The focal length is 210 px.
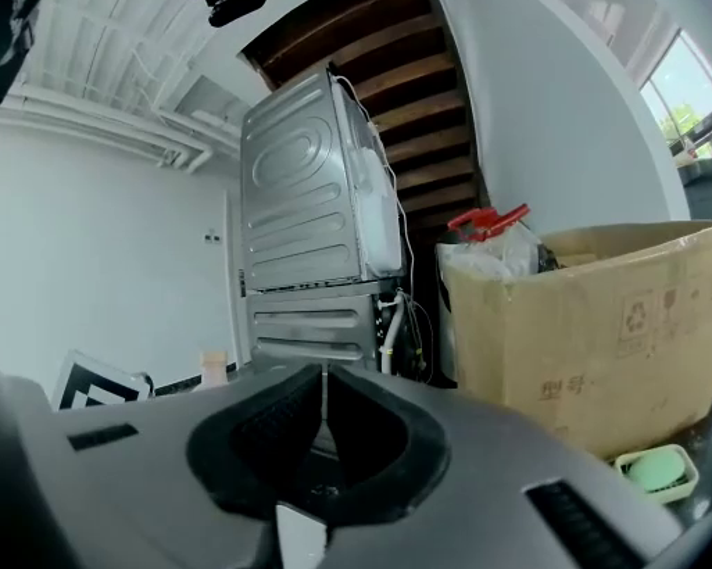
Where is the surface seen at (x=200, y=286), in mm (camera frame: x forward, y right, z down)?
(1739, -1519, 53)

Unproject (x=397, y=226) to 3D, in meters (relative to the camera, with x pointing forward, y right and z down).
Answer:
(0.726, 0.150, -0.201)

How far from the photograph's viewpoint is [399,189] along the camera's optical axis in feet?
5.703

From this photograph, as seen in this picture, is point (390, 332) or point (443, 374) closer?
point (390, 332)

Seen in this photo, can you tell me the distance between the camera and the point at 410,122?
48.36 inches

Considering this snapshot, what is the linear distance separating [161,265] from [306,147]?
5.871ft

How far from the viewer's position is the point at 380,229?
22.27 inches

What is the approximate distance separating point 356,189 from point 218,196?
85.71 inches

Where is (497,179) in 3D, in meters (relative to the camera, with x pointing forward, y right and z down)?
(1.415, 1.147, -0.789)

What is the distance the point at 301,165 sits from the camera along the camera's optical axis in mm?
587

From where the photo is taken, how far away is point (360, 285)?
1.798 feet

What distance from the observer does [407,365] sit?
693mm

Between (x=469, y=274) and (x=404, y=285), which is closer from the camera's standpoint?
(x=469, y=274)

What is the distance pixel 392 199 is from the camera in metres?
0.731

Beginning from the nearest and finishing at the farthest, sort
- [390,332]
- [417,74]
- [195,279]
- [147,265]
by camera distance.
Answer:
[390,332], [417,74], [147,265], [195,279]

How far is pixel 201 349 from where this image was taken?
1.697 metres

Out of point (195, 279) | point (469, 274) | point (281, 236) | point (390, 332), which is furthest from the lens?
point (195, 279)

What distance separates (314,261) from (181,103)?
1981 mm

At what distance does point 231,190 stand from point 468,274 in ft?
8.732

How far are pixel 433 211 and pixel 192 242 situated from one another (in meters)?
2.420

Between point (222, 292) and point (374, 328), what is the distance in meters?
2.023

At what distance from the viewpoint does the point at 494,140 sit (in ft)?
3.888

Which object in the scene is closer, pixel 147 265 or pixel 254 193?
pixel 254 193
